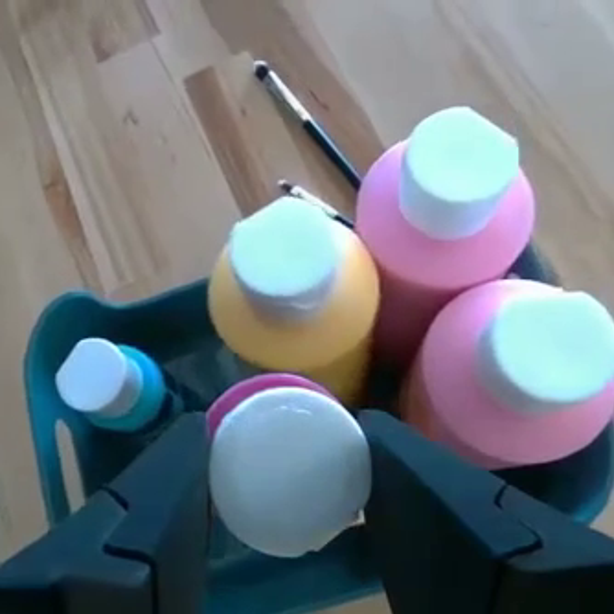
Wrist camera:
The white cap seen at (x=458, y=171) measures 2.6 cm across.
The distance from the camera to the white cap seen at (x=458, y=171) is 14.4 cm.
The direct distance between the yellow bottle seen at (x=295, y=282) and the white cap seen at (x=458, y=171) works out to 4.8 cm.
